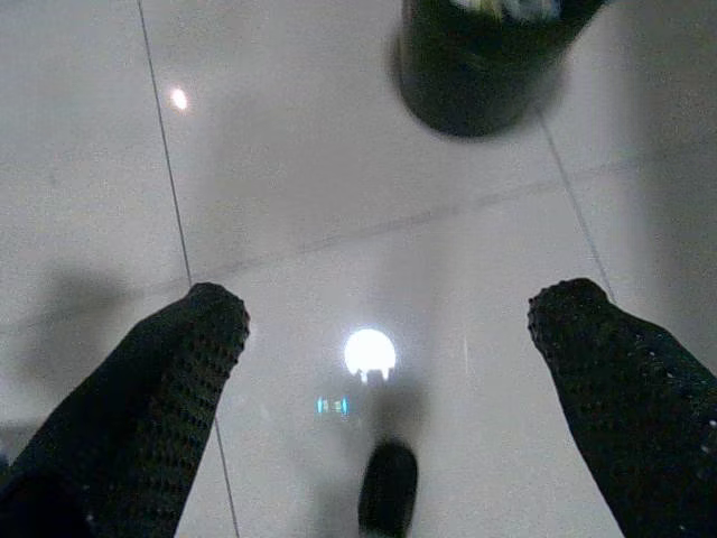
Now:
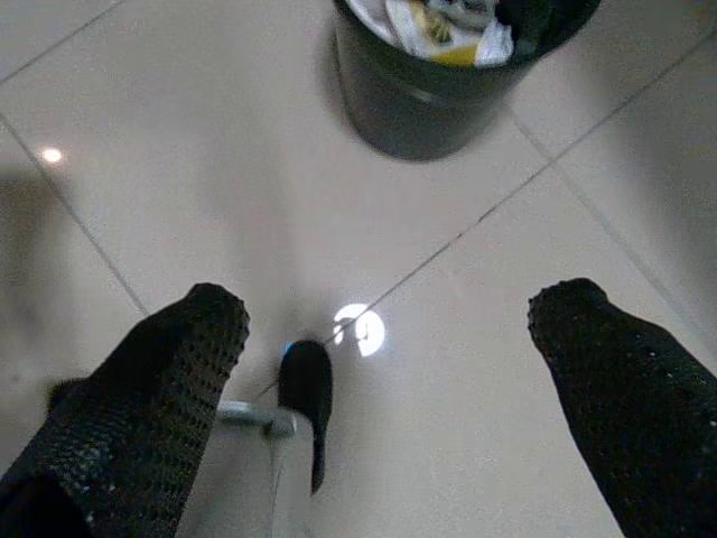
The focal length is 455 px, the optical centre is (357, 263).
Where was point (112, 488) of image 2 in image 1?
on the gripper
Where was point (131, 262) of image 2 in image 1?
[153, 121]
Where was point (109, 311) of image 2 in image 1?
[118, 151]
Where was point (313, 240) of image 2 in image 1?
[306, 159]
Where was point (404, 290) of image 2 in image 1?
[365, 231]
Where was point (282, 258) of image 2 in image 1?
[274, 164]
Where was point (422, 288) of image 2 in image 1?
[382, 235]
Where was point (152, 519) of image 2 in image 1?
on the gripper
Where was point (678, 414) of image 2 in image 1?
on the gripper
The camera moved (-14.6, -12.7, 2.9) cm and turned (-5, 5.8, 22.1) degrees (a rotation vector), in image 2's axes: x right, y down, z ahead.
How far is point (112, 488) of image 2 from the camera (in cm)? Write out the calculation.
In image 1: it moves with the camera, so can't triangulate
Estimated depth: about 5.7 cm
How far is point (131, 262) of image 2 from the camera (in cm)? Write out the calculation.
In image 1: (153, 121)
Lens distortion: small
Corrected for the turn = (153, 121) rotated by (5, -5.8, -22.1) degrees = (39, 172)
Shift in x = 39 - 131 = -92 px
Pixels from centre = 39 - 357 = -318 px
Depth = (focal length * move right - pixels from centre * move ahead) / shift = (455 * (-14.6) - (-318) * 2.9) / (-92) = (-6643 - (-922.2)) / (-92) = -5720.8 / (-92) = 62.2 cm
